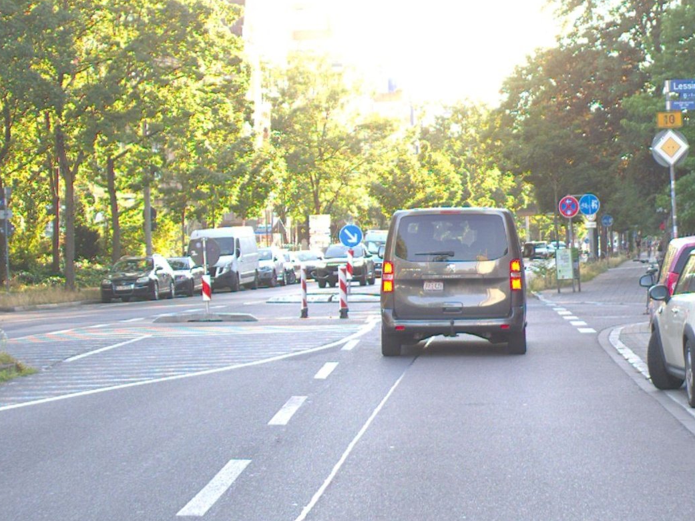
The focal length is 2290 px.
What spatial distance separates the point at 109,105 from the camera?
234 ft

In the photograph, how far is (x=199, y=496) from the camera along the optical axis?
13946 mm

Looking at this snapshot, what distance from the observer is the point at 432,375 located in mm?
25938

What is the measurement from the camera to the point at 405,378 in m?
25.4

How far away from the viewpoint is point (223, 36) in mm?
70381

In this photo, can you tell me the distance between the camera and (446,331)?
92.0 ft

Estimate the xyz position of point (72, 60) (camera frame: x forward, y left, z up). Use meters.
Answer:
(64.93, 7.75, 5.62)

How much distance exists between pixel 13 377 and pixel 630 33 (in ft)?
187

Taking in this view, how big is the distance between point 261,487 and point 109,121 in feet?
214

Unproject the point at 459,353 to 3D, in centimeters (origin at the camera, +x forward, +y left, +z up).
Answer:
(3033, -149, -123)

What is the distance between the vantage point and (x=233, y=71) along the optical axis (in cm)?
7902

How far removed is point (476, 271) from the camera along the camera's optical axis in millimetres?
28123

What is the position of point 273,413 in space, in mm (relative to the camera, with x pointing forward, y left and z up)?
(20519, 662, -1356)

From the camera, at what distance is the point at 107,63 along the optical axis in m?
72.7
